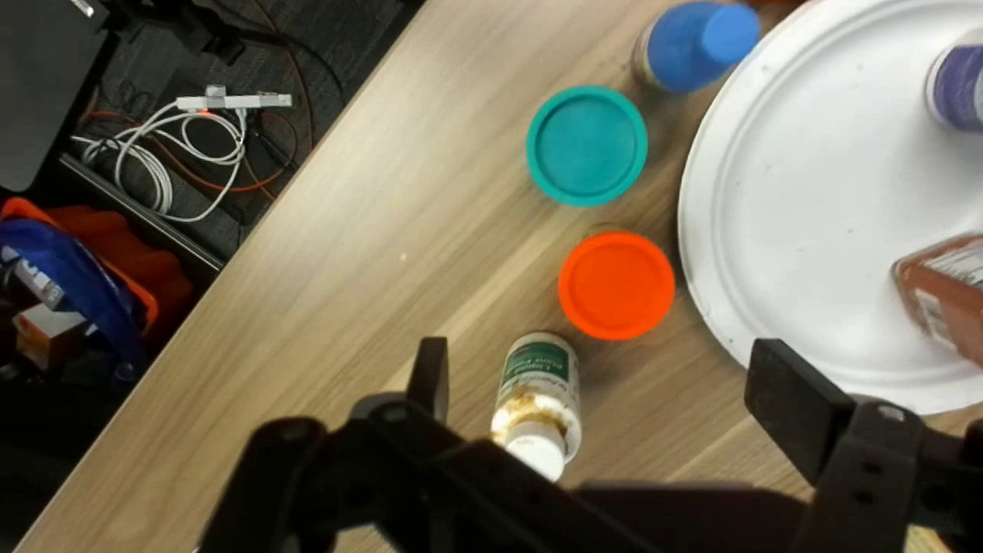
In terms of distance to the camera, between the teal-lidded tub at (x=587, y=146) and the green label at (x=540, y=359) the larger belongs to the green label.
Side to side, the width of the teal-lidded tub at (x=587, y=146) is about 5.0 centimetres.
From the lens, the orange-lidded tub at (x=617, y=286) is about 25.8 centimetres away.
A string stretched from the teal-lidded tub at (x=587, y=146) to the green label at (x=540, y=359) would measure 10.9 centimetres.
